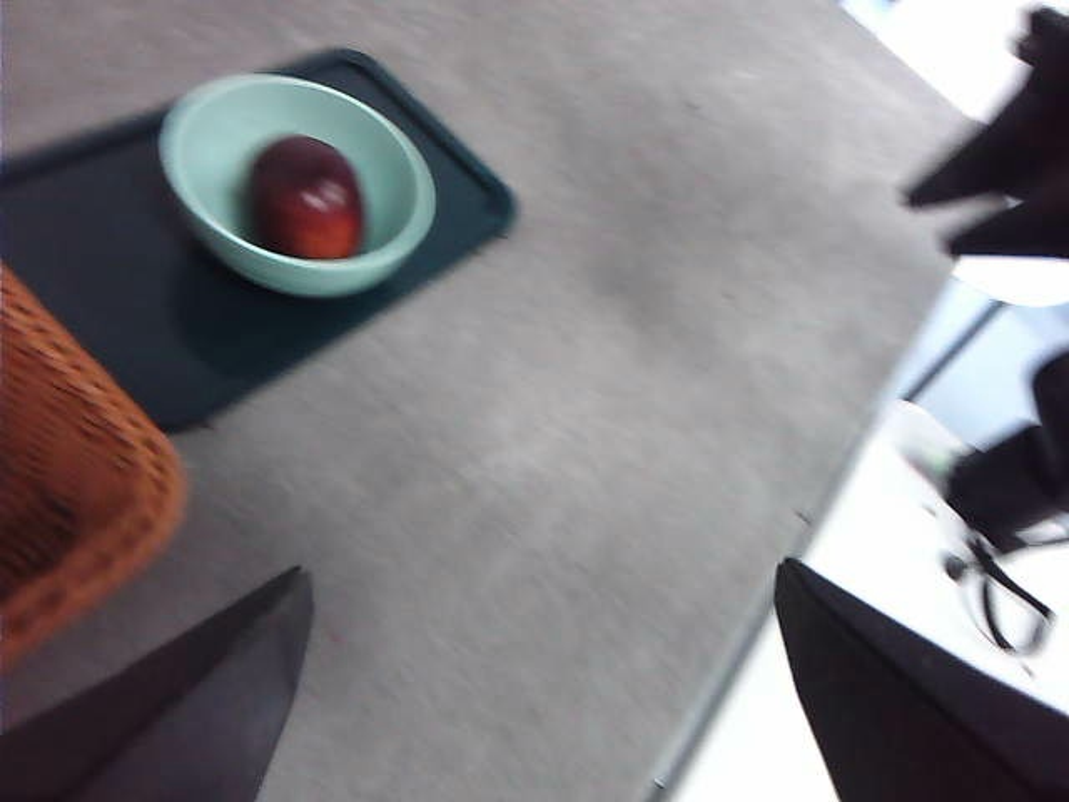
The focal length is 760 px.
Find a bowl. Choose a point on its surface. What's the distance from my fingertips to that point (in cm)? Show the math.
Where the fingertips would meet: pixel (553, 584), depth: about 12.3 cm
Bowl: pixel (214, 132), depth: about 37.6 cm
Ahead = object depth - fingertip depth = 37.6 - 12.3 = 25.3 cm
Right of the fingertips: about -16.5 cm
Down from the fingertips: about -16.2 cm
Total distance = sqrt(ahead^2 + right^2 + down^2) = sqrt(25.3^2 + (-16.5)^2 + (-16.2)^2) = 34.3 cm
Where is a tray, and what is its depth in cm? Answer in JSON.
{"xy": [117, 319], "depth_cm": 35.5}
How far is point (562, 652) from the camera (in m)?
0.36
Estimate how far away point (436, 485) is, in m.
0.38
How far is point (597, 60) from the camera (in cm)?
61.4
